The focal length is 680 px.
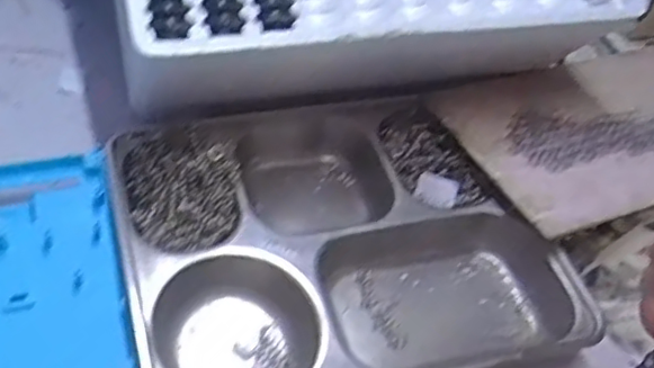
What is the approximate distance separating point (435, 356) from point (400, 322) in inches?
1.17

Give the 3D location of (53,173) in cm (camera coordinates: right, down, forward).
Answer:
(-18.5, -0.7, 44.2)

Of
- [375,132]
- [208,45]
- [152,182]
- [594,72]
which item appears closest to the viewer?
[208,45]

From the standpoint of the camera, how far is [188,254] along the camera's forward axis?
16.64 inches

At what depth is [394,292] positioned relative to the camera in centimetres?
47.5

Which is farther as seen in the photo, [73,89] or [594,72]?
[594,72]

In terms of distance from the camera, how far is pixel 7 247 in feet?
1.358

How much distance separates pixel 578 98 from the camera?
0.561 metres

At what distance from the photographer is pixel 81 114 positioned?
1.682ft

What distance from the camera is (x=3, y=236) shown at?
41.3cm

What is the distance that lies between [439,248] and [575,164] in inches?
4.36

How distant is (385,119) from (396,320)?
152 mm

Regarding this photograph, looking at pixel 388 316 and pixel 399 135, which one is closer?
pixel 388 316

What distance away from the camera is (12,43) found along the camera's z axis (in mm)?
548

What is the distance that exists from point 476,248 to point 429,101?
0.121 meters

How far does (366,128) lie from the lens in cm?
51.4

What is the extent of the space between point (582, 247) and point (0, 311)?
401 millimetres

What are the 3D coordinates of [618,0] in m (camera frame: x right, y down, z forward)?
(0.195, -0.124, 0.491)

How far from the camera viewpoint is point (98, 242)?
16.71 inches

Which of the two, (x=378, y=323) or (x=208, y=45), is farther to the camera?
(x=378, y=323)

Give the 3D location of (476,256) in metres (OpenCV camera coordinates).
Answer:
(0.104, 0.051, 0.500)

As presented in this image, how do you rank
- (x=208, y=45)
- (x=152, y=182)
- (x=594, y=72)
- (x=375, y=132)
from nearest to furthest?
(x=208, y=45) < (x=152, y=182) < (x=375, y=132) < (x=594, y=72)

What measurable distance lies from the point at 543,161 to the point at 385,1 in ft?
0.537
